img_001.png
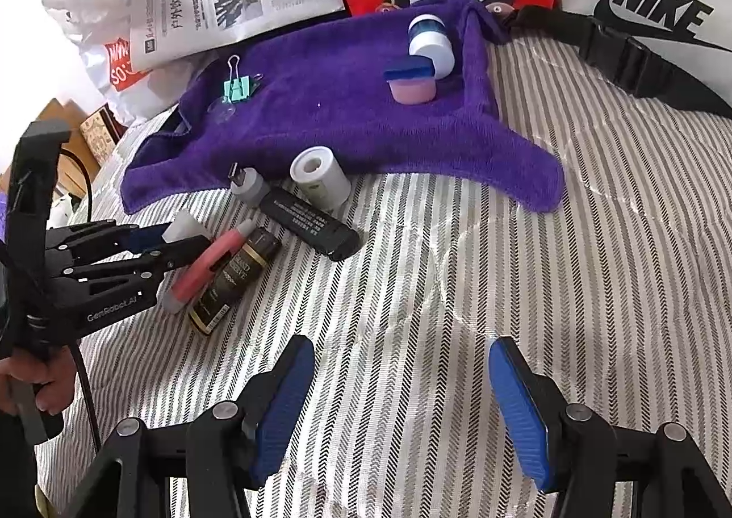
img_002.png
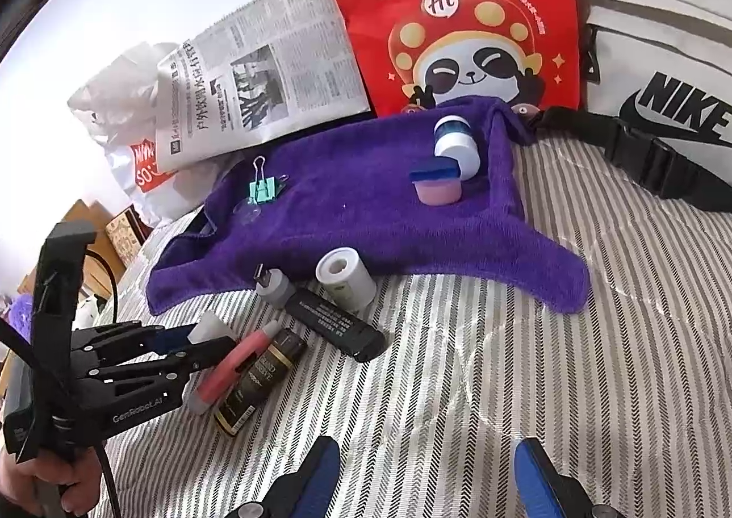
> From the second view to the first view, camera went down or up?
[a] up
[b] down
[b] down
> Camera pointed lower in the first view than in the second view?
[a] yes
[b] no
[a] yes
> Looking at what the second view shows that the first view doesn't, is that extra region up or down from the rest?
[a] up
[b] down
[a] up
